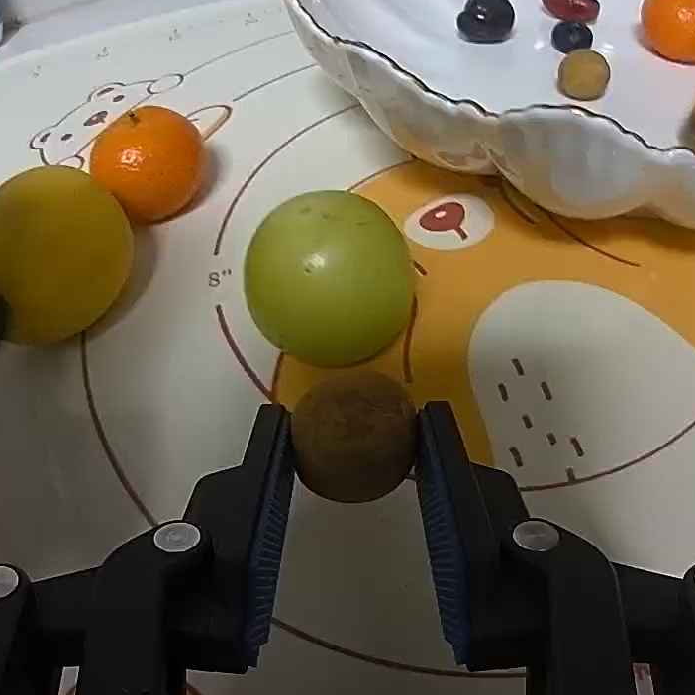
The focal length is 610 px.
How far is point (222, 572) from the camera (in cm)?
7.3
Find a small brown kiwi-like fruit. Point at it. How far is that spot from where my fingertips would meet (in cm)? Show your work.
Where the fingertips would meet: at (357, 428), depth: about 12.9 cm
Small brown kiwi-like fruit: at (354, 437), depth: about 10.8 cm
Ahead = object depth - fingertip depth = 10.8 - 12.9 = -2.1 cm
Right of the fingertips: about -0.1 cm
Down from the fingertips: about -0.4 cm
Total distance = sqrt(ahead^2 + right^2 + down^2) = sqrt((-2.1)^2 + (-0.1)^2 + (-0.4)^2) = 2.1 cm
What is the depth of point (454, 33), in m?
0.30
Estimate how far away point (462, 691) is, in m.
0.11
